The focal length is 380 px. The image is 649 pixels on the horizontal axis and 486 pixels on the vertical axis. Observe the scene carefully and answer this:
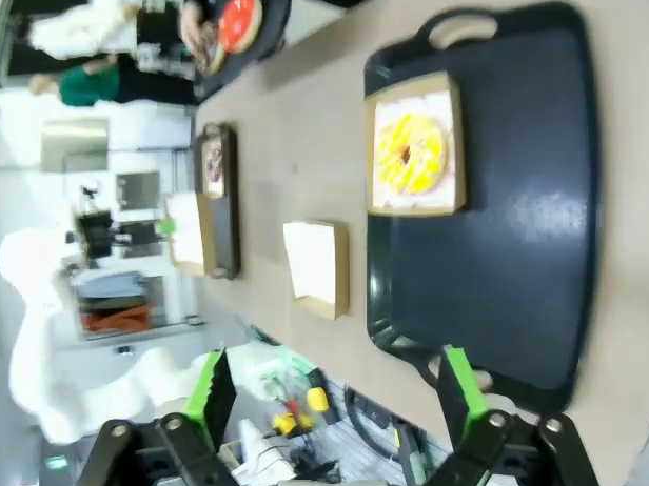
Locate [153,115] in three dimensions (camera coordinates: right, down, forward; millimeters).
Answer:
(-2048, -1543, 4100)

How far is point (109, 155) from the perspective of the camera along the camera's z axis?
387.1 centimetres

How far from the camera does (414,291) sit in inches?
17.96

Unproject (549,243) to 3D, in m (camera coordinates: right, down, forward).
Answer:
(0.207, -0.001, 0.311)

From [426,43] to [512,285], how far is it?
0.28 meters

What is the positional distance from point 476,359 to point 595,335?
0.464ft

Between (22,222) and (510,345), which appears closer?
(510,345)

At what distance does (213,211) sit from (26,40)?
2.17 meters

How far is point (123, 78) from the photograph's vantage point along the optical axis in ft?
8.15

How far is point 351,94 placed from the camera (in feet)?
1.72

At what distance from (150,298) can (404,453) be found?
4.11m

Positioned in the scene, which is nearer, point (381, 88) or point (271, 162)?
point (381, 88)

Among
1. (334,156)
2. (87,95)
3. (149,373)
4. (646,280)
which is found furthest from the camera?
(87,95)

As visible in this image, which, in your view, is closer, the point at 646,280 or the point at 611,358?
the point at 646,280

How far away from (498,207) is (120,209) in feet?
14.48

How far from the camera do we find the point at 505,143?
339 mm

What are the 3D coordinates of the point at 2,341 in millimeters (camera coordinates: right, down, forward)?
(-3764, 1117, 3209)

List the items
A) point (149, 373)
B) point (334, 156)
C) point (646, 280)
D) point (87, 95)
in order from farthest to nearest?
point (87, 95) > point (149, 373) > point (334, 156) > point (646, 280)

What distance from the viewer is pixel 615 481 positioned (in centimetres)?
23.9

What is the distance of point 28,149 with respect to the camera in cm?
337.5

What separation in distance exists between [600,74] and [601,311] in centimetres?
21.1

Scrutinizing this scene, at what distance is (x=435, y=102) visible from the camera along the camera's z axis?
370mm

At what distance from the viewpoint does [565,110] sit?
282 millimetres
